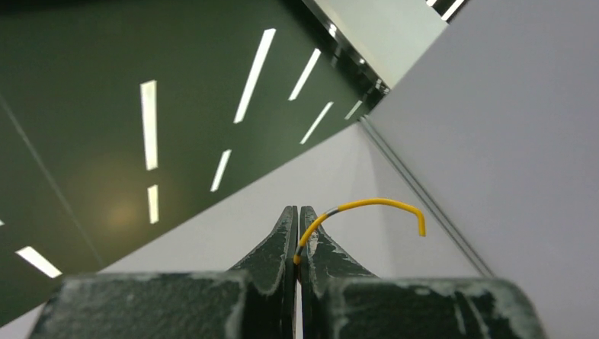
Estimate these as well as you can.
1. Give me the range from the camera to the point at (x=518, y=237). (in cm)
Around 86 centimetres.
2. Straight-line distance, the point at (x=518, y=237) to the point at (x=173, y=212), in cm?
Around 288 centimetres.
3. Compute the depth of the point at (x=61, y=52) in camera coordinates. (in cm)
Around 119 centimetres.
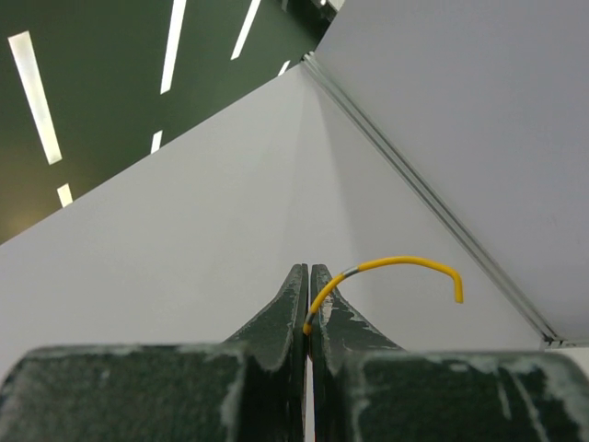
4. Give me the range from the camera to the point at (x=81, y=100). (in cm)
Around 208 centimetres.
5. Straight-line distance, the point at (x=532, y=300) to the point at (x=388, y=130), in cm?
Around 56 centimetres.
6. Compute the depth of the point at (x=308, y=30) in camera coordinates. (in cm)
Around 322 centimetres.
